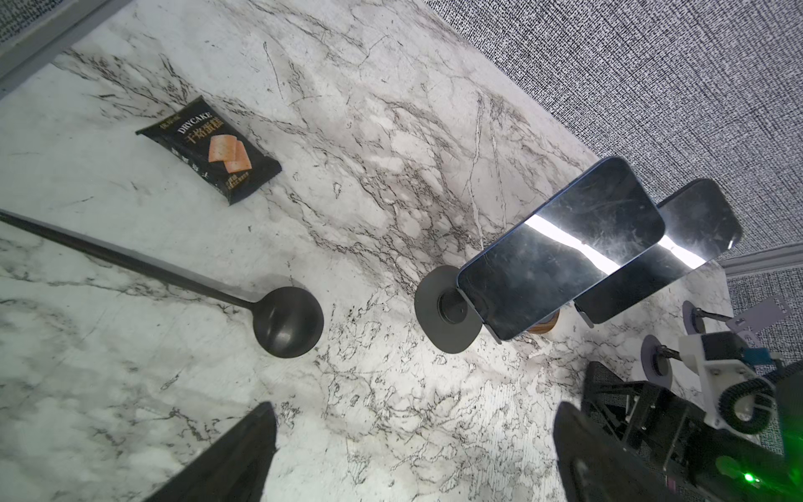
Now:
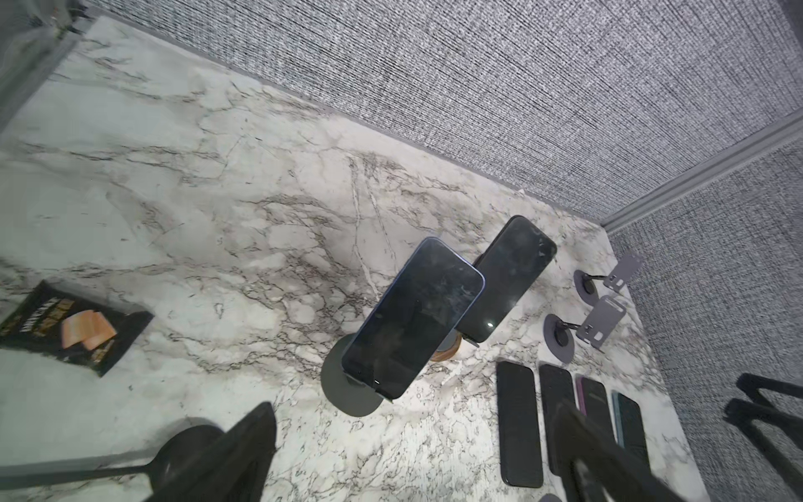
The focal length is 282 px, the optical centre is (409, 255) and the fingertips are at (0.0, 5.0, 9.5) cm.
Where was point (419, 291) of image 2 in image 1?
[579, 219]
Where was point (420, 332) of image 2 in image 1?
[559, 272]
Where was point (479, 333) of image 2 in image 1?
[594, 312]
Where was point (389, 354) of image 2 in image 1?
[516, 286]
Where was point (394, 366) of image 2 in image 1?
[514, 301]
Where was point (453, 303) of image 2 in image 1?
[616, 248]
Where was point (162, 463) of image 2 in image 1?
[266, 306]
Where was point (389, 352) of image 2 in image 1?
[517, 282]
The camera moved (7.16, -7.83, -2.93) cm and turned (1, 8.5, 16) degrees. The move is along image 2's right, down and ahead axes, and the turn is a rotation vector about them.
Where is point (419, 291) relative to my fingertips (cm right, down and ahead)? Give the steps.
Same point in image 1: (579, 219)
Lens distortion: small
Corrected for the turn = (579, 219) rotated by (-1, -8.5, -16) degrees = (512, 190)
Shift in y = 190 - 291 = -101 px
Pixels from centre = 190 - 255 = -65 px
Depth = (focal length * move down - pixels from centre * move ahead) / shift = (282 * (-7.83) - (-65) * (-2.93)) / (-101) = (-2208.06 - 190.45) / (-101) = -2398.51 / (-101) = 23.7 cm
Right of the camera ≈ 0.8 cm
Down from the camera ≈ 2.8 cm
From the fingertips = (right, down, depth) - fingertips = (0.8, 2.8, 23.7) - (0.0, 5.0, 9.5) = (0.8, -2.2, 14.2) cm
Between the fingers? no
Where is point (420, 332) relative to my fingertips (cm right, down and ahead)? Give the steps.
Same point in image 1: (559, 272)
Lens distortion: small
Corrected for the turn = (559, 272) rotated by (-1, -8.5, -16) degrees = (509, 242)
Shift in y = 242 - 332 = -90 px
Pixels from centre = 242 - 255 = -13 px
Depth = (focal length * move down - pixels from centre * move ahead) / shift = (282 * (-7.83) - (-13) * (-2.93)) / (-90) = (-2208.06 - 38.09) / (-90) = -2246.15 / (-90) = 25.0 cm
Right of the camera ≈ 0.9 cm
Down from the camera ≈ 6.4 cm
From the fingertips = (right, down, depth) - fingertips = (0.9, 6.4, 25.0) - (0.0, 5.0, 9.5) = (0.9, 1.4, 15.5) cm
Between the fingers? no
